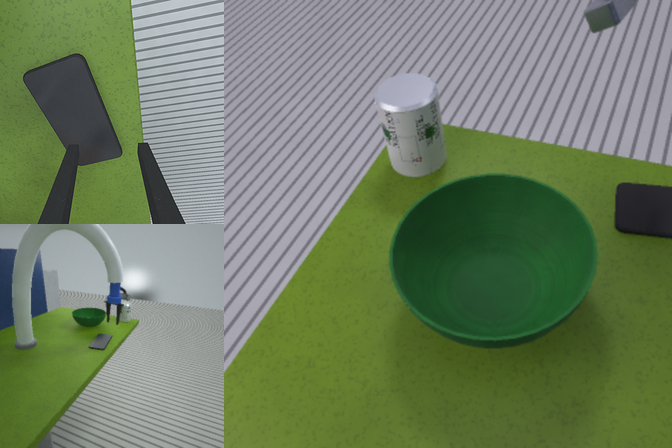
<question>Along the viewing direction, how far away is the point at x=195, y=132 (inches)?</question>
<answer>54.4 inches.</answer>
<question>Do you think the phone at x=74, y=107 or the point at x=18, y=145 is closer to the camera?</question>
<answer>The phone at x=74, y=107.</answer>
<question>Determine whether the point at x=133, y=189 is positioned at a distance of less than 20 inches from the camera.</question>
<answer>Yes.</answer>
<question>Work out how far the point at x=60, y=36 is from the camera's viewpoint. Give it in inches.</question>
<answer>6.7 inches.</answer>
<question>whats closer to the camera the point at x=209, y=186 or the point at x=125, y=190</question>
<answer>The point at x=125, y=190.</answer>
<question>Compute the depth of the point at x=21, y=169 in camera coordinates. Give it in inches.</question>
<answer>10.7 inches.</answer>
